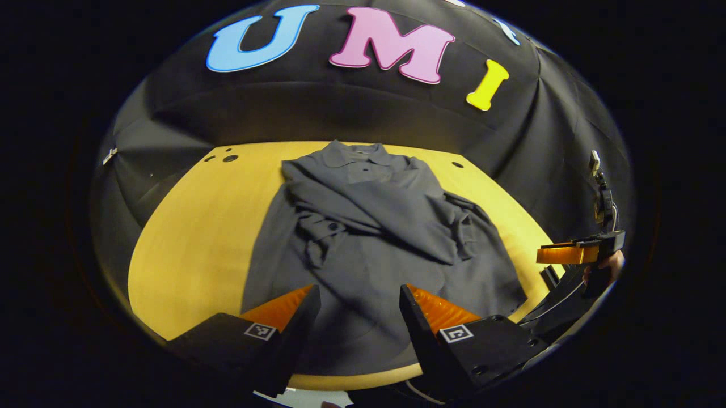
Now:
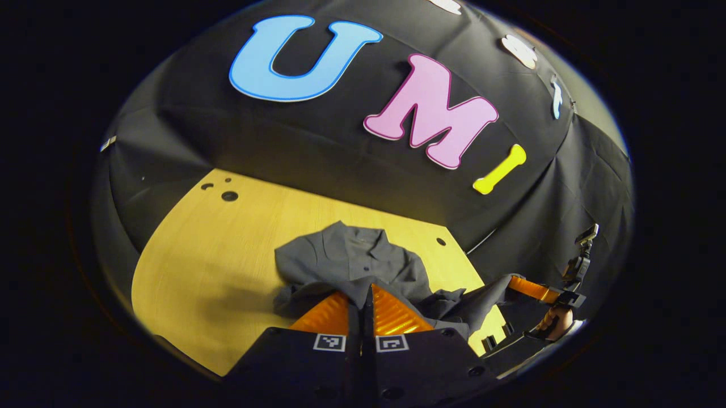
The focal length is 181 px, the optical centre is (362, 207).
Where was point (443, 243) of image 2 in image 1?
[461, 166]
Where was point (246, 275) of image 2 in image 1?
[243, 205]
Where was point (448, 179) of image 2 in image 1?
[436, 95]
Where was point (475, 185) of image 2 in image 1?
[469, 99]
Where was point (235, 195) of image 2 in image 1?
[235, 156]
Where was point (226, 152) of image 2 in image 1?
[222, 128]
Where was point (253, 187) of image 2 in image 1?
[253, 147]
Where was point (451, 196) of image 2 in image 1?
[450, 113]
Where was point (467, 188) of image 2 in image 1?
[462, 105]
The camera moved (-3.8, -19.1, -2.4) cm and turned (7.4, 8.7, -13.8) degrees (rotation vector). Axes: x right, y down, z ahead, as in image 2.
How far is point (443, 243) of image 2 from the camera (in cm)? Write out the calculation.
In image 1: (461, 166)
Lens distortion: too large to triangulate
Depth ≈ 73.2 cm
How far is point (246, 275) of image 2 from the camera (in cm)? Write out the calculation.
In image 1: (243, 205)
Lens distortion: too large to triangulate
Depth ≈ 30.0 cm
